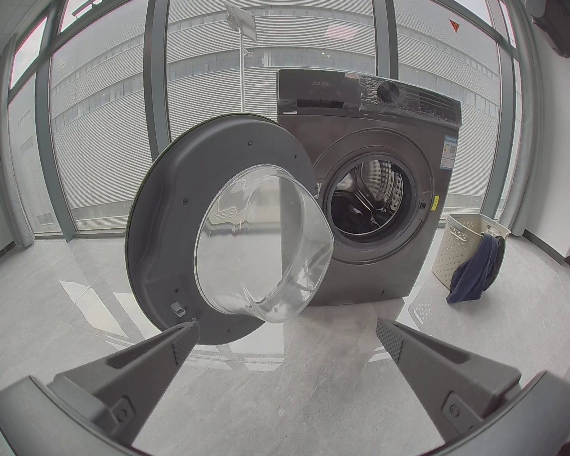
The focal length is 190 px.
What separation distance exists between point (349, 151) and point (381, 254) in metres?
0.391

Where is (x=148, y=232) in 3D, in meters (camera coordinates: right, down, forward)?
(-0.159, 0.005, 0.189)

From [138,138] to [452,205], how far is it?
2701mm

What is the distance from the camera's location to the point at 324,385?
0.475m

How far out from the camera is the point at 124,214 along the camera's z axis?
1268 millimetres

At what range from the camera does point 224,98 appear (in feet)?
3.346

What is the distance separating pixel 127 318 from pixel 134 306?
8.0 cm

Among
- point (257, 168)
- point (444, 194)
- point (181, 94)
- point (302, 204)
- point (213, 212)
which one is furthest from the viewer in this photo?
point (181, 94)

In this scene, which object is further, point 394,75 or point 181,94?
point 181,94

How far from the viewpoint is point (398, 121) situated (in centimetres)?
43.2

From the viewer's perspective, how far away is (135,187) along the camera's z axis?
1.181 metres

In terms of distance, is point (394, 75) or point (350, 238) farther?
point (394, 75)

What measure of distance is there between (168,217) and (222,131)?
131 millimetres

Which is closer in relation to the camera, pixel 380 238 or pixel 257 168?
pixel 257 168

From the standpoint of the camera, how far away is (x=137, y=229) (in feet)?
0.600

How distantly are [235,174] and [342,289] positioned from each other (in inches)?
24.82

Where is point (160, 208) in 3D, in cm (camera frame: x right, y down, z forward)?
(-14.4, -2.3, 19.1)

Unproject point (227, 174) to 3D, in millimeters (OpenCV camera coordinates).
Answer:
(-81, -75, 252)

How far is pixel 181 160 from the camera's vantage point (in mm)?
195

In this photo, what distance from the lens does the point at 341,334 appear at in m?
0.647

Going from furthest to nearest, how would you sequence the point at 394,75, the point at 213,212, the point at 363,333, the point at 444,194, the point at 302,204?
the point at 394,75
the point at 363,333
the point at 444,194
the point at 302,204
the point at 213,212

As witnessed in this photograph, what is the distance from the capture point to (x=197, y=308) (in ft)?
0.862

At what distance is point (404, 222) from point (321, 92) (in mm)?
492
